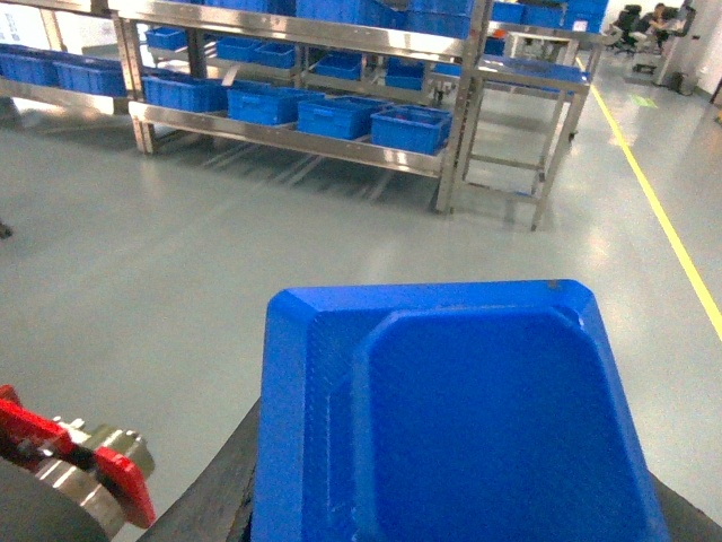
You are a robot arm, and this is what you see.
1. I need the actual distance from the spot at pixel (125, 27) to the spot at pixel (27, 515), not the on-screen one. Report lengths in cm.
approx 293.7 centimetres
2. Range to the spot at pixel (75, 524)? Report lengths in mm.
Somewhere near 346 millimetres.
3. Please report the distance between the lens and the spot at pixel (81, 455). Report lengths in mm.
About 377 millimetres from the camera.
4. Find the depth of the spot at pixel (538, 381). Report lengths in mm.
The spot at pixel (538, 381) sits about 62 millimetres away.
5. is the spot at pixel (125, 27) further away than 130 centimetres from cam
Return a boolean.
true
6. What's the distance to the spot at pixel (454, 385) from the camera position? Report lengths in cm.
It's roughly 6.1 centimetres from the lens.
